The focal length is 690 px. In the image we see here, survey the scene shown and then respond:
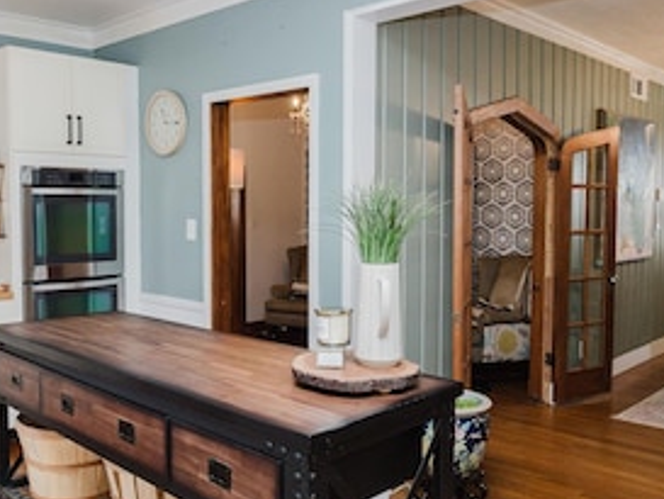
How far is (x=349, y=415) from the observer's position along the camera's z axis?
169cm

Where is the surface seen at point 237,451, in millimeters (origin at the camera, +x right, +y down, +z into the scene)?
(-244, 503, 1713)

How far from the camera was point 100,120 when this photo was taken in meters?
4.36

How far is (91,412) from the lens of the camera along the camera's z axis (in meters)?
2.19

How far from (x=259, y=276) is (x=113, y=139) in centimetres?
342

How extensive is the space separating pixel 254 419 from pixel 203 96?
2.81 m

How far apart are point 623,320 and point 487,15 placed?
10.7ft

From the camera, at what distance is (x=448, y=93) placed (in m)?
4.05

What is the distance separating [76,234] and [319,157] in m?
1.76

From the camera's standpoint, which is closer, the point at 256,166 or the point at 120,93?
the point at 120,93

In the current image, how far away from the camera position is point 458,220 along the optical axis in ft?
12.2

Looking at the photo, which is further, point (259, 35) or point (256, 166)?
point (256, 166)

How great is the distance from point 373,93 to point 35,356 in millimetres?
2023

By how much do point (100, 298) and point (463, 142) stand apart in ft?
8.13

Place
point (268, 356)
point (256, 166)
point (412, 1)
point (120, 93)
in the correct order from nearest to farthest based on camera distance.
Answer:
point (268, 356), point (412, 1), point (120, 93), point (256, 166)

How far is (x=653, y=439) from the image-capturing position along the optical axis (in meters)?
4.51

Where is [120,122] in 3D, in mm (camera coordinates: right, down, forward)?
(-1429, -850, 4475)

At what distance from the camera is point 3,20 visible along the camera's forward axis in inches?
172

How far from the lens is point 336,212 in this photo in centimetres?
344

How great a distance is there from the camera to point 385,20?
11.3 feet

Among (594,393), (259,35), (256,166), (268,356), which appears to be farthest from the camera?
(256,166)

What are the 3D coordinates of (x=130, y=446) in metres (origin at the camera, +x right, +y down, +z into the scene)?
(-0.61, 0.59, 2.03)

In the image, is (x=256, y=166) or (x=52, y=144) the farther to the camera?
(x=256, y=166)
